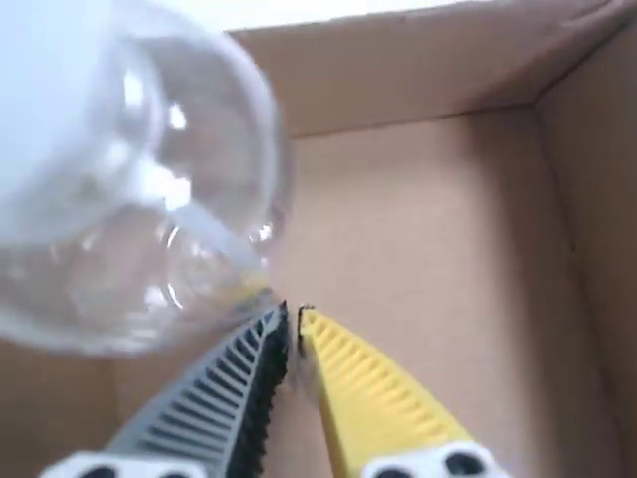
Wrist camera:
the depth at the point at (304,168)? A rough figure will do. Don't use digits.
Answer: Fifteen centimetres.
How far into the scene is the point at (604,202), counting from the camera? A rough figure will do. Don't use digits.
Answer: Fourteen centimetres.
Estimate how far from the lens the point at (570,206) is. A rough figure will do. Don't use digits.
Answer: Fifteen centimetres.
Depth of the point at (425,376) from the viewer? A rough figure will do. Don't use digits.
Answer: Fourteen centimetres.
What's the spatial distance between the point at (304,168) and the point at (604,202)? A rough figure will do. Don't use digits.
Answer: Ten centimetres.
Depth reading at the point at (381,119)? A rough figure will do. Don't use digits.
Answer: Fifteen centimetres.
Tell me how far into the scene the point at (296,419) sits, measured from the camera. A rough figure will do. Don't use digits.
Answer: Fourteen centimetres.
